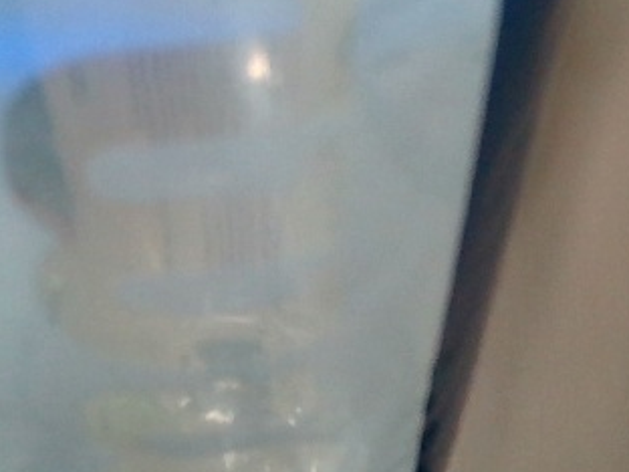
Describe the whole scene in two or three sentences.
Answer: The view is very blurry, with a hazy, pale blue-grey surface that looks translucent or reflective filling most of the left and centre. Indistinct beige and dark shapes and a few bright glints show in it. A dark slanted edge separates it from a plain tan-brown area on the right.
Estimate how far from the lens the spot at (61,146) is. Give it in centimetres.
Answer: about 18.7 cm
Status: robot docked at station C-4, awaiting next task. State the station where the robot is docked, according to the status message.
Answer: Station C-4
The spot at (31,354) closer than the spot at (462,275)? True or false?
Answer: true
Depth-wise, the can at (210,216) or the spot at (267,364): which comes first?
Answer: the spot at (267,364)
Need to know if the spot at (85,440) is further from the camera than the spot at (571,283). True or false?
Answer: false
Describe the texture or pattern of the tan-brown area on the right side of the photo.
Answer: It looks plain and mostly smooth, with no clear pattern.
